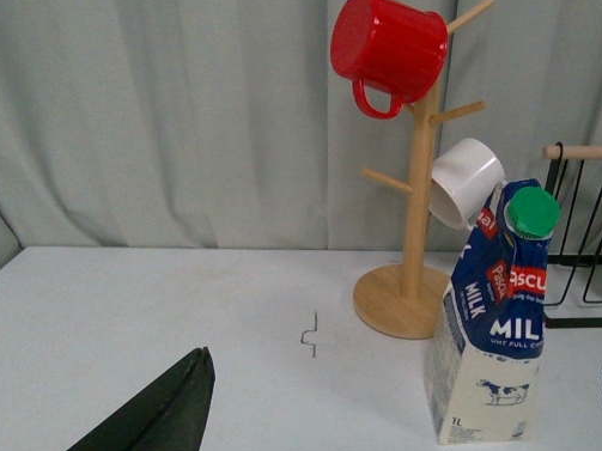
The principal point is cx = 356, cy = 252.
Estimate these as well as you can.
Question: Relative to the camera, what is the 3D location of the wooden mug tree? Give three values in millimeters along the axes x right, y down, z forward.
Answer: (45, 49, 516)

